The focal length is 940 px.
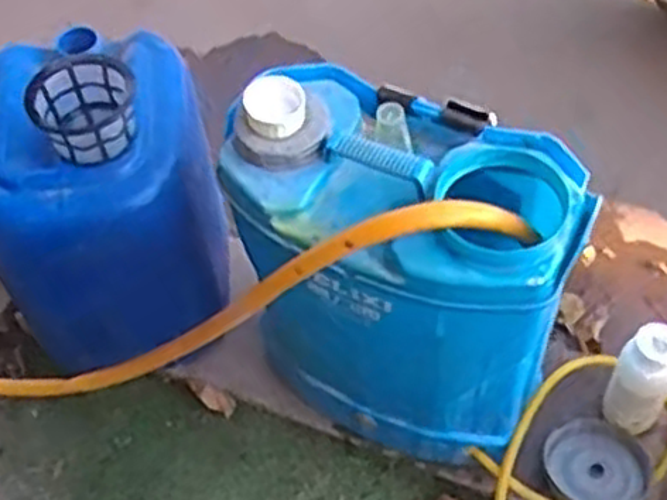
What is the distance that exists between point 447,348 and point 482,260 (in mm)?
141

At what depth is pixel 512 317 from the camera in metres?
0.90

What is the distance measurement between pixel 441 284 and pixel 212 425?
556 millimetres

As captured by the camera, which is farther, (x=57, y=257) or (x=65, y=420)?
(x=65, y=420)

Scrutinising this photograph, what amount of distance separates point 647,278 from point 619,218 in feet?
0.52

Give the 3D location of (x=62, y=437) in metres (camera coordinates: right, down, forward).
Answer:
(-0.399, 0.276, 1.390)

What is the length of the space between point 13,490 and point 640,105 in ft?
5.25

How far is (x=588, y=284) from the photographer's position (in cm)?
189.8

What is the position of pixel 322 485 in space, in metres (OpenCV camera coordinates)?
(-0.014, 0.316, 1.259)

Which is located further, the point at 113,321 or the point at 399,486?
the point at 399,486

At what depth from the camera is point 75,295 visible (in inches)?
42.57

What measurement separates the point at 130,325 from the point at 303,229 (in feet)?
0.94

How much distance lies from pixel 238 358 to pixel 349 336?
0.37 m

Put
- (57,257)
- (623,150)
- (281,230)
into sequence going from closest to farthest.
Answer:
(281,230) → (57,257) → (623,150)

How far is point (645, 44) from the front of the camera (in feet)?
7.36

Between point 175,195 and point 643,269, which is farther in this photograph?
point 643,269

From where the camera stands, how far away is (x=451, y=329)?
3.050 feet

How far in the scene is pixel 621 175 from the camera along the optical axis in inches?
83.48

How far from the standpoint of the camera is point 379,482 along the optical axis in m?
1.25

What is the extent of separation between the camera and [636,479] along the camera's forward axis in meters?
1.17

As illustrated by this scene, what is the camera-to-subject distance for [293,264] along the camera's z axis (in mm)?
916

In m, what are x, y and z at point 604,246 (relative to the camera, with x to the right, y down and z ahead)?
(0.560, -0.007, 1.929)

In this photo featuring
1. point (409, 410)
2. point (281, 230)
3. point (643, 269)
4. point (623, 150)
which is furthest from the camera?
point (623, 150)
